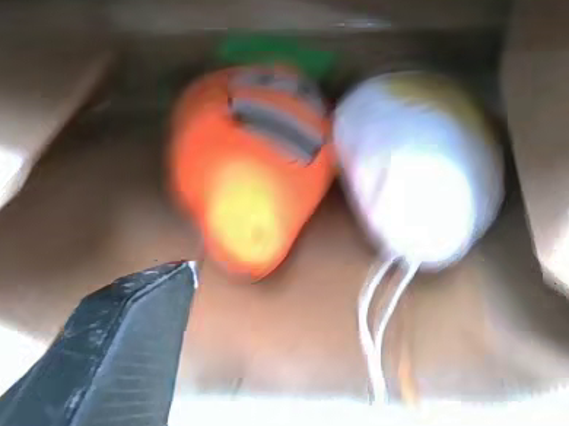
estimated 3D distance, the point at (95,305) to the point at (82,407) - 1.8cm.
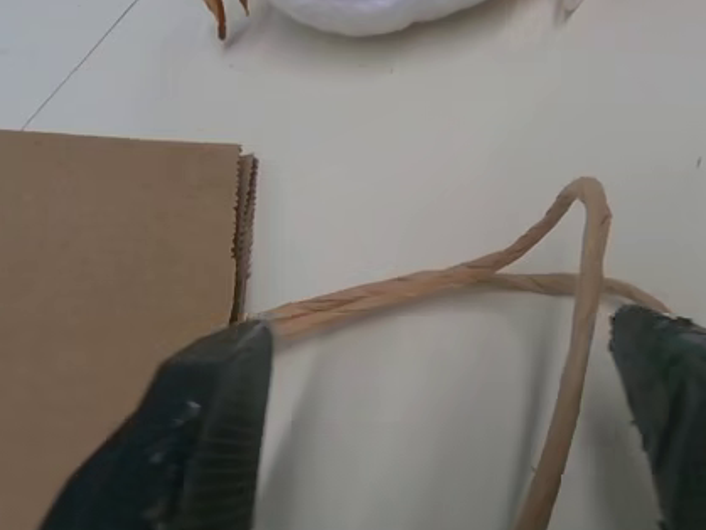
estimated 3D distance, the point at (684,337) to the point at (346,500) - 7.0cm.
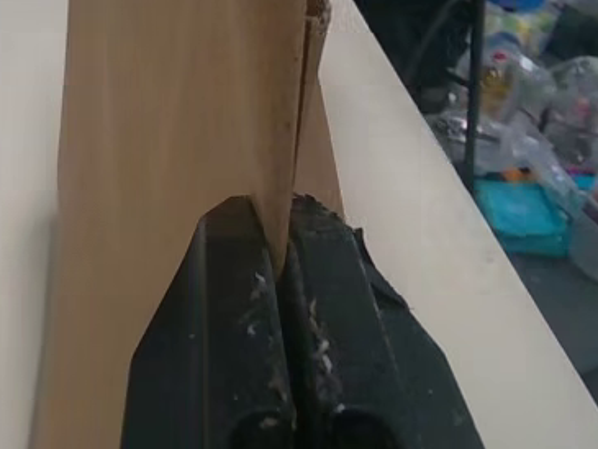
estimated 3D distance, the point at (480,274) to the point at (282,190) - 24.5cm.
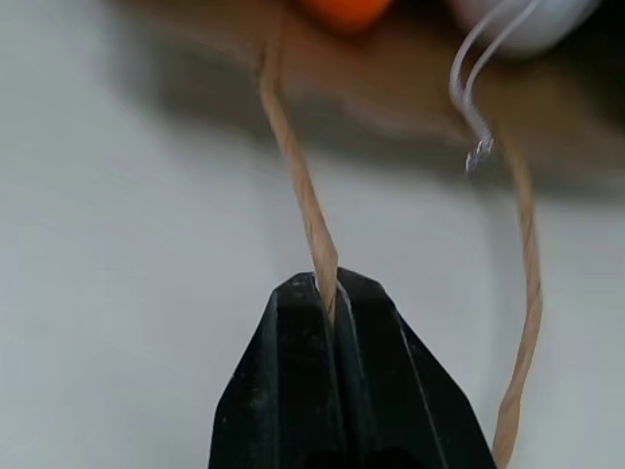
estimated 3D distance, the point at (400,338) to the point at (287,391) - 1.8cm.
